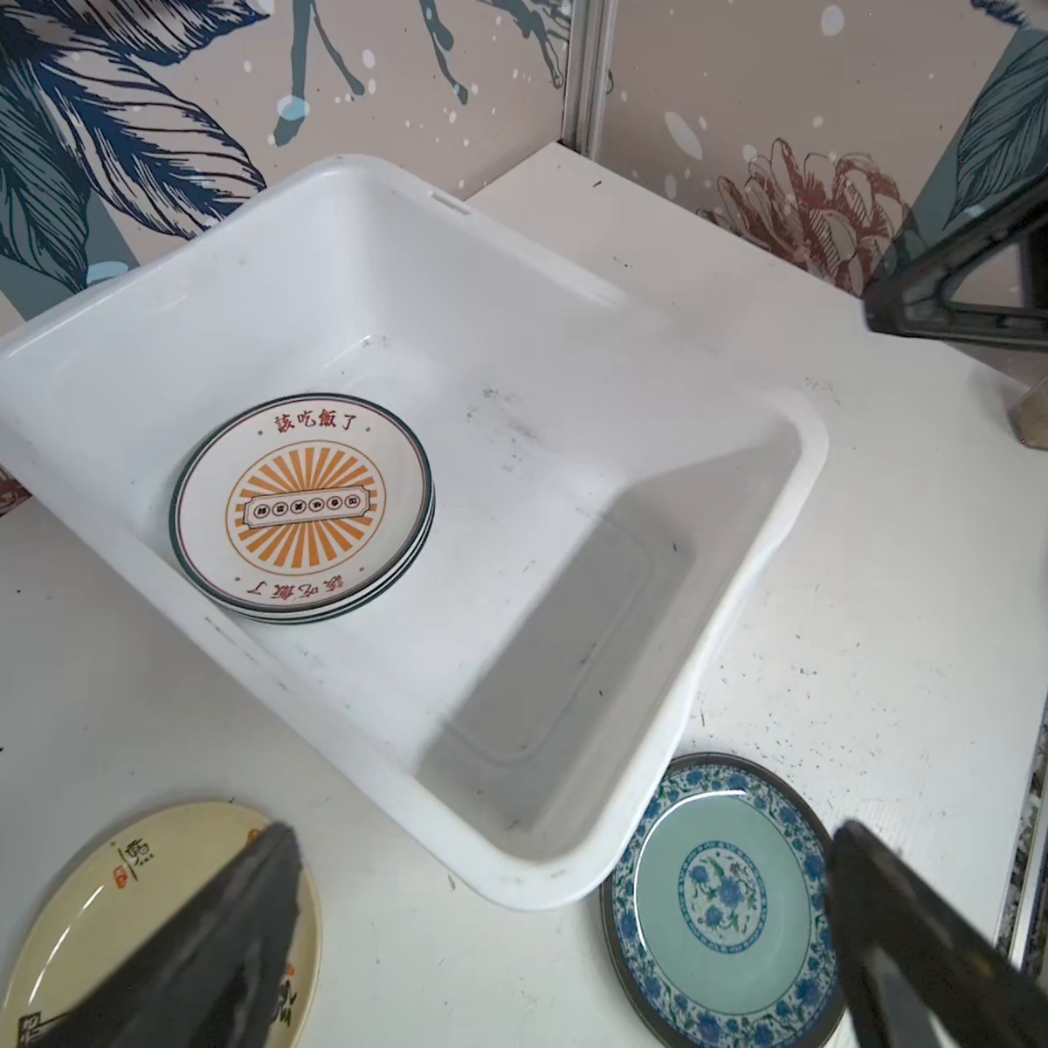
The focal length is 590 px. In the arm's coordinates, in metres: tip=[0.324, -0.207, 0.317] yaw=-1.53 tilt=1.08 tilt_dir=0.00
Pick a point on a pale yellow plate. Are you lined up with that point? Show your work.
Pale yellow plate: at (134, 906)
Spot straight below the gripper: (525, 911)
Offset right in the image ≈ -0.214 m
Offset up in the image ≈ 0.010 m
Image right, in the arm's axes = (cos(yaw), sin(yaw)) = (cos(-1.53), sin(-1.53)) = (0.041, -0.999)
Image up, in the arm's axes = (-sin(yaw), cos(yaw)) = (0.999, 0.041)
Move = offset right * image right + offset up * image up = -0.214 * (0.041, -0.999) + 0.010 * (0.999, 0.041) = (0.001, 0.214) m
Target = tip + move = (0.324, -0.207) + (0.001, 0.214) = (0.325, 0.007) m
Length of the move = sqrt(0.001^2 + 0.214^2) = 0.214 m
Lined up (within 0.02 m)? 0.214 >= 0.02, so no
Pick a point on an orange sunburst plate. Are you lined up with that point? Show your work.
Orange sunburst plate: at (300, 509)
Spot straight below the gripper: (525, 911)
Offset right in the image ≈ -0.168 m
Offset up in the image ≈ 0.243 m
Image right, in the arm's axes = (cos(yaw), sin(yaw)) = (cos(-1.53), sin(-1.53)) = (0.041, -0.999)
Image up, in the arm's axes = (-sin(yaw), cos(yaw)) = (0.999, 0.041)
Move = offset right * image right + offset up * image up = -0.168 * (0.041, -0.999) + 0.243 * (0.999, 0.041) = (0.236, 0.178) m
Target = tip + move = (0.324, -0.207) + (0.236, 0.178) = (0.560, -0.029) m
Length of the move = sqrt(0.236^2 + 0.178^2) = 0.296 m
Lined up (within 0.02 m)? 0.296 >= 0.02, so no
